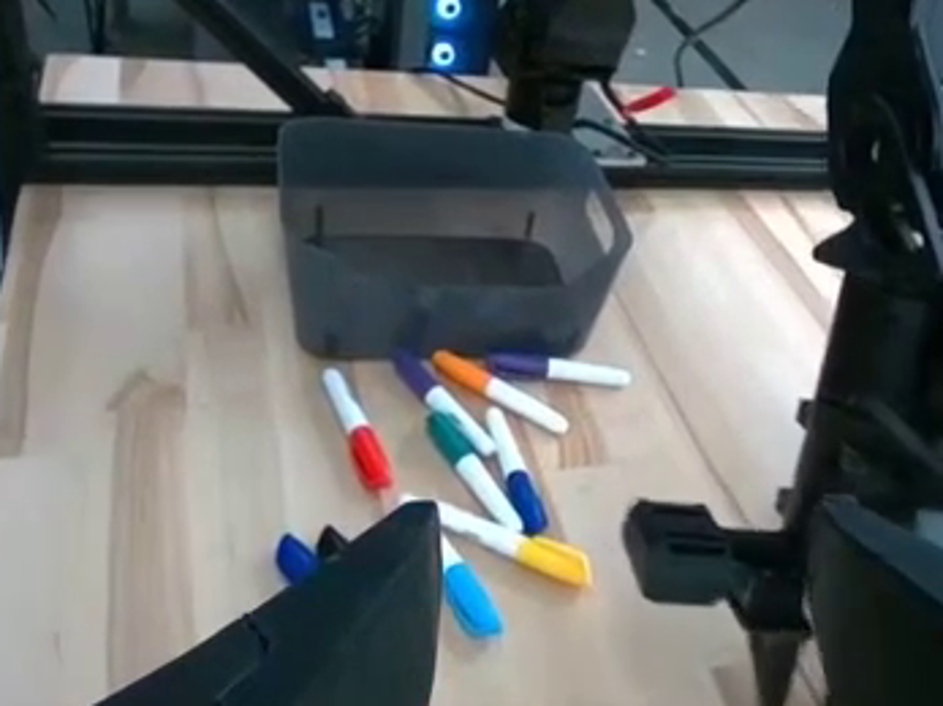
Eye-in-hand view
[INFO] fingertip-to-red marker at (x=365, y=443) distance (millimetres): 363
